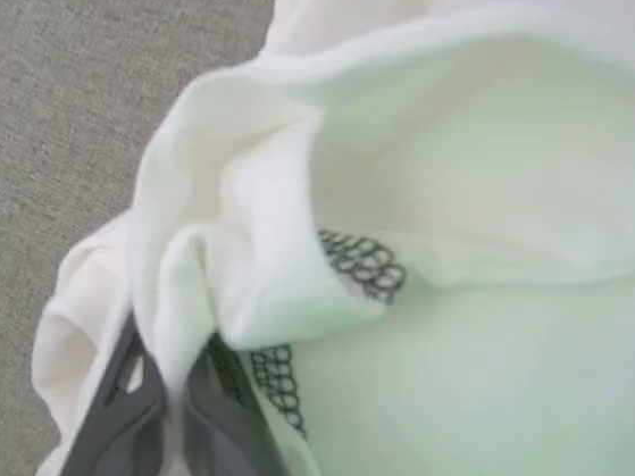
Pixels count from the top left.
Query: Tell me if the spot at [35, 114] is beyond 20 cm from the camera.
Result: no
